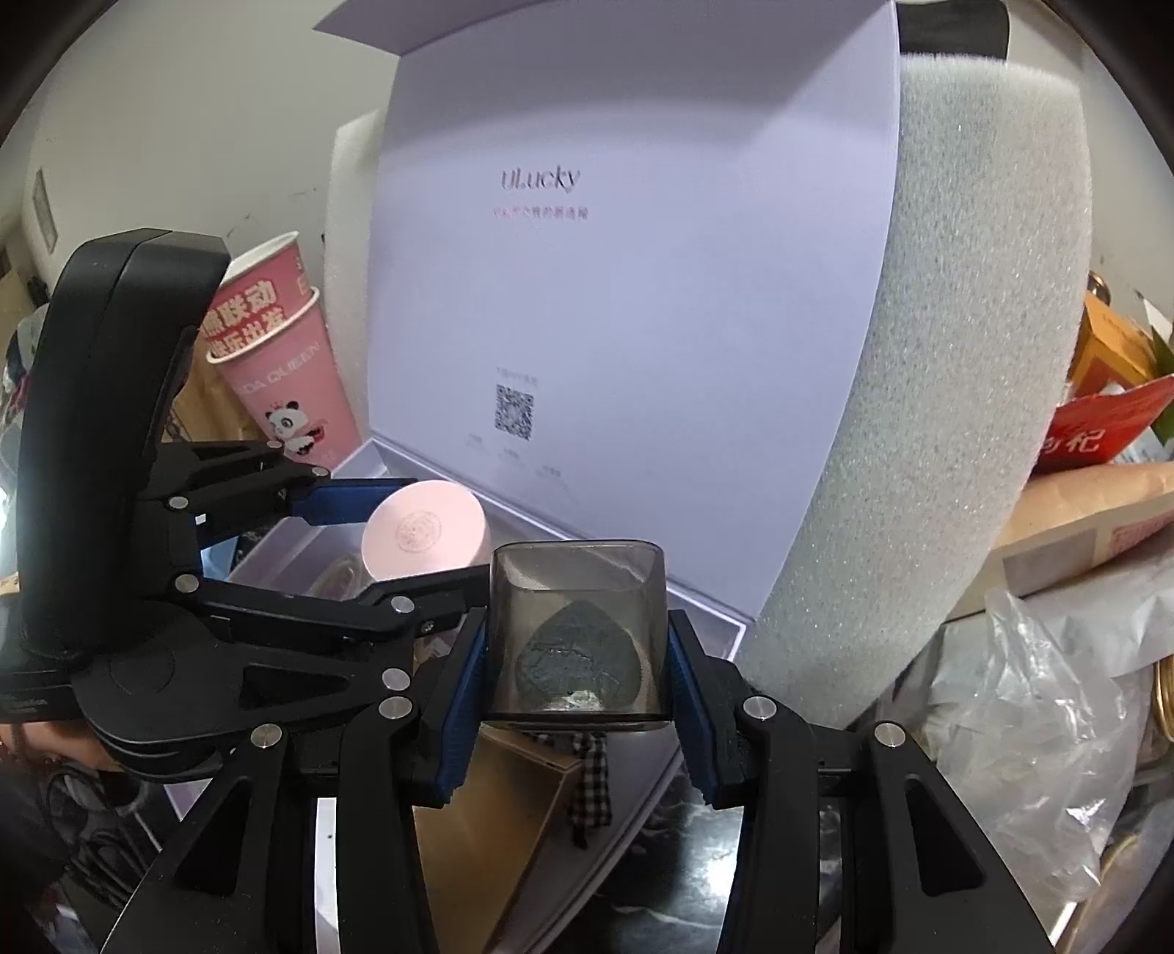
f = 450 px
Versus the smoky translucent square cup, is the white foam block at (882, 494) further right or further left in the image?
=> right
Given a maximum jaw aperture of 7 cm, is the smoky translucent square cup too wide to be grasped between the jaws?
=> No.
